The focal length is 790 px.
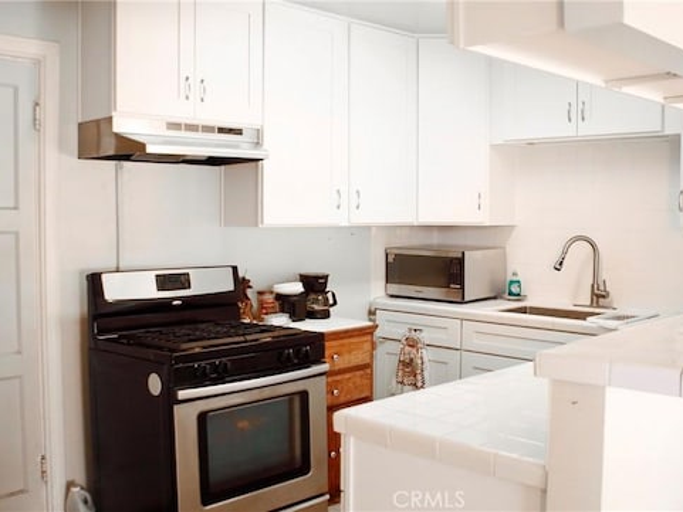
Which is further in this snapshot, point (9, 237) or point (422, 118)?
point (422, 118)

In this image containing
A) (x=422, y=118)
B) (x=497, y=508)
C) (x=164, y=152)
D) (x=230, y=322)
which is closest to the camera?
(x=497, y=508)

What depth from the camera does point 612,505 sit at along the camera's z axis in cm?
134

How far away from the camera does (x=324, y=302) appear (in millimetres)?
4047

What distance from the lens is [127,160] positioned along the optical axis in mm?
3429

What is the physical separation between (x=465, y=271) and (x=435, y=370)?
1.87 feet

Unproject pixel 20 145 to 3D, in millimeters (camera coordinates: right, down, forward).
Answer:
(-1283, -443, 3166)

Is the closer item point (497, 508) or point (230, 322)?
point (497, 508)

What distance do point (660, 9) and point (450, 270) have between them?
10.7 ft

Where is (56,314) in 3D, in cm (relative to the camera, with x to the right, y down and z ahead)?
(-118, 24, 328)

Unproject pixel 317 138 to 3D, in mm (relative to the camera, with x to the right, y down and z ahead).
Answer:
(-117, -573, 3855)

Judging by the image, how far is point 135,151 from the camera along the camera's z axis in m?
3.03

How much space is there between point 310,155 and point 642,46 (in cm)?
269

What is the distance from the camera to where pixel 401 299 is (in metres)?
4.61

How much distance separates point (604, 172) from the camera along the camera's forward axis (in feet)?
14.1

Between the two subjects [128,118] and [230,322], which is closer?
[128,118]

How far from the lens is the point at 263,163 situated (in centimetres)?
361

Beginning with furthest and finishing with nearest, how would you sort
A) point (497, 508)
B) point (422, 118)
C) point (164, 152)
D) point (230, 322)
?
point (422, 118) → point (230, 322) → point (164, 152) → point (497, 508)

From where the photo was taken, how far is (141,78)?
314cm

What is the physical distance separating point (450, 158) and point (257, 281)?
129 cm

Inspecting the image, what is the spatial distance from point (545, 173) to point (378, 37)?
1.25 meters

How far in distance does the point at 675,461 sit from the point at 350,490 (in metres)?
0.69

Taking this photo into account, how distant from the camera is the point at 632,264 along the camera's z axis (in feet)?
13.8
